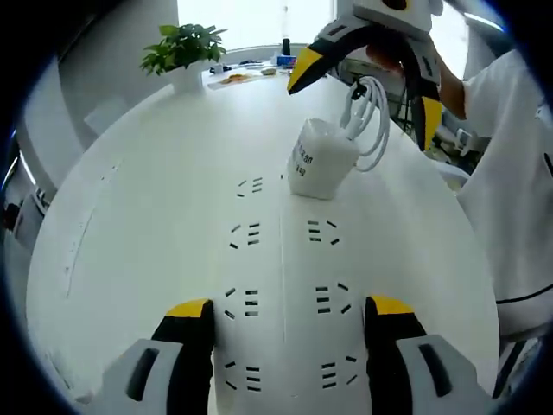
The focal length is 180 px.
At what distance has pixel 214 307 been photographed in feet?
0.307

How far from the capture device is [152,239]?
154 millimetres

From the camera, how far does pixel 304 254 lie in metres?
0.108

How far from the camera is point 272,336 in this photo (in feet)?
0.263

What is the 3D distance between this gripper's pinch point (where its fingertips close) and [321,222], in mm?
54

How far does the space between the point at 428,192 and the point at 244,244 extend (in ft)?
0.755

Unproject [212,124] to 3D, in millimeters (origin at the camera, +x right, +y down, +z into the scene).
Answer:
(-138, -174, 298)

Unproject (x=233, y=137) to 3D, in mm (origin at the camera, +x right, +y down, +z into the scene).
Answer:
(-79, -124, 260)

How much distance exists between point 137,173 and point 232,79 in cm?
56.9

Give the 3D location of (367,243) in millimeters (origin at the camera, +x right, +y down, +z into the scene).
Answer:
(73, 24, 148)

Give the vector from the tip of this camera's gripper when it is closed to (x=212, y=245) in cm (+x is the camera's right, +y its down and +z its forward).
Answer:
(-6.0, -2.5, 2.7)

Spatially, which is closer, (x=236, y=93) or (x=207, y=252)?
(x=207, y=252)

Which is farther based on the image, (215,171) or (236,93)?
(236,93)

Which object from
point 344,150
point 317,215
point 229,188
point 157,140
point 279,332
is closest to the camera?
point 279,332

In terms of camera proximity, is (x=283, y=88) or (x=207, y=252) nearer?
(x=207, y=252)

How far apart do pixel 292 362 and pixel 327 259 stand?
6.5 cm

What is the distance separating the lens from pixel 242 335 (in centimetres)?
8.2

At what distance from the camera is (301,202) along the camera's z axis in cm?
13.4

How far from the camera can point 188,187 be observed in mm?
196

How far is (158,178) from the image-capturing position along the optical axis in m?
0.211

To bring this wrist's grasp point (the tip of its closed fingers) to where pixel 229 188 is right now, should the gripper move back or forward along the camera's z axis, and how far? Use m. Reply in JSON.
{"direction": "forward", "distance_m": 0.066}

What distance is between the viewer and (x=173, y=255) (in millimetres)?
144

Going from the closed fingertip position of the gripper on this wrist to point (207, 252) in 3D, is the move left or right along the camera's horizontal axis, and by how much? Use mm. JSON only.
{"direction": "left", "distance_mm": 64}

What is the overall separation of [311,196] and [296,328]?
9.3cm

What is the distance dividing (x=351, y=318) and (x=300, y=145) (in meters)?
0.113

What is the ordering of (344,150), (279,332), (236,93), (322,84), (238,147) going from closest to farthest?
(279,332)
(344,150)
(238,147)
(236,93)
(322,84)

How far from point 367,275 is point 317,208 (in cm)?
6.8
